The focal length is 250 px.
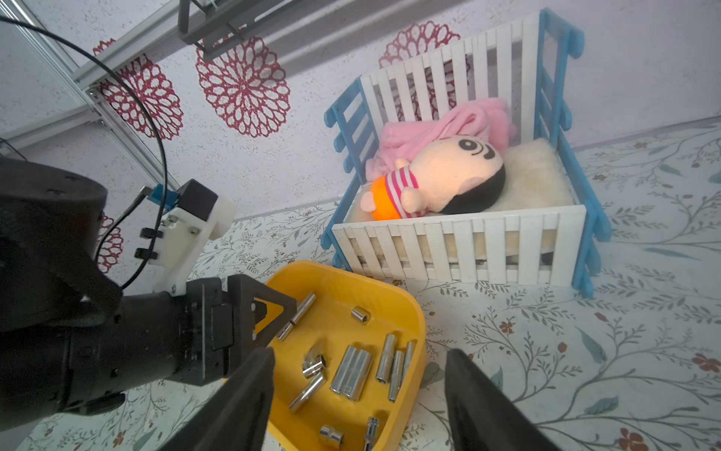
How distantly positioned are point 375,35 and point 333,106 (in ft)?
0.60

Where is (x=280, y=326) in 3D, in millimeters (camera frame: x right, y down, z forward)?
(-77, 99, 254)

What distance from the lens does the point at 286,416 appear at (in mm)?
291

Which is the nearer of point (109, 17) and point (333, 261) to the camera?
point (333, 261)

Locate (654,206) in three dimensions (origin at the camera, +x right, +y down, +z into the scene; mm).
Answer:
(368, -16, 311)

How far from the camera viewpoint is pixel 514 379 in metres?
0.24

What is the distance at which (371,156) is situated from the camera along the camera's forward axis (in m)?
0.49

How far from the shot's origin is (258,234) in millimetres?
639

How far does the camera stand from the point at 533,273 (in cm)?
28.6

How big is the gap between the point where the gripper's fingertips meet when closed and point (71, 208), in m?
0.15

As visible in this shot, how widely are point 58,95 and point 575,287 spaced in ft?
3.37

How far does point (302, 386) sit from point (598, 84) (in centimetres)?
63.5

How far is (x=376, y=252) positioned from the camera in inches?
13.88

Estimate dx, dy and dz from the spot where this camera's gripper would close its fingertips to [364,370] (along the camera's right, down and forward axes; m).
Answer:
(0.009, 0.110, 0.194)

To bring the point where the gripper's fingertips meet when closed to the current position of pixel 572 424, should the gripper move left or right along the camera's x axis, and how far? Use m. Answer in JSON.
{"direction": "right", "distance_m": 0.176}

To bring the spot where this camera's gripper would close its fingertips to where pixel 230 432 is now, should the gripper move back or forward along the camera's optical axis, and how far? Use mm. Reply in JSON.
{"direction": "back", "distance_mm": 27}

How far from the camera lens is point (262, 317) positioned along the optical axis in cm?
27.8

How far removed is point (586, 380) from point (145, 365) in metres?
0.35

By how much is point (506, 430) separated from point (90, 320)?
20.8cm

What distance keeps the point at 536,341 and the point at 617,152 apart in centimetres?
34.5

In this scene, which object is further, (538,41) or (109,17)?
(109,17)

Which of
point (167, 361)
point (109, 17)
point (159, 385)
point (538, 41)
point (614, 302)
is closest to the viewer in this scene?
point (167, 361)

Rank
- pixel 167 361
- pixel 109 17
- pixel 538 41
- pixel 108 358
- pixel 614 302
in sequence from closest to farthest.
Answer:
pixel 108 358 < pixel 167 361 < pixel 614 302 < pixel 538 41 < pixel 109 17

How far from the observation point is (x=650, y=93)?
41.6 cm

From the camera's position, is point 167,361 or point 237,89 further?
point 237,89

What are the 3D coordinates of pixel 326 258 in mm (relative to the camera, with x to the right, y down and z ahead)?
(-57, 66, 474)

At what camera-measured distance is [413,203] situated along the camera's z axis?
0.975 feet
